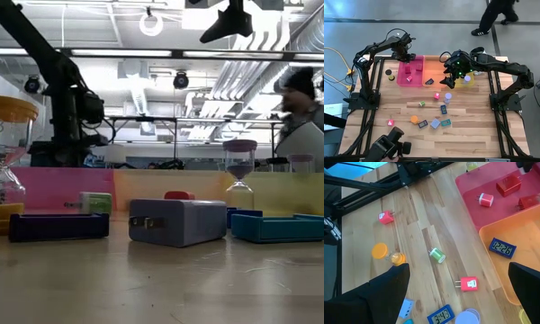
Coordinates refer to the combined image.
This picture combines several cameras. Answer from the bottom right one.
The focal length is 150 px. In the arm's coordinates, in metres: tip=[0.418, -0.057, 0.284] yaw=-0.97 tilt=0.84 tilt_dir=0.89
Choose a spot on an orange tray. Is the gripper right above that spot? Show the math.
Orange tray: pixel (535, 238)
Spot straight below the gripper: (487, 297)
Error right in the picture ≈ 0.136 m
Error up in the picture ≈ 0.141 m
Picture right, in the arm's axes = (cos(yaw), sin(yaw)) = (cos(-0.97), sin(-0.97)) = (0.565, -0.825)
Picture up, in the arm's axes = (-sin(yaw), cos(yaw)) = (0.825, 0.565)
Move = error right × picture right + error up × picture up = 0.136 × (0.565, -0.825) + 0.141 × (0.825, 0.565) = (0.193, -0.033) m
Target = tip + move = (0.418, -0.057) + (0.193, -0.033) = (0.611, -0.090) m
Length of the move = √(0.193² + (-0.033)²) = 0.196 m
Lined up (within 0.02 m)? 0.196 ≥ 0.02, so no
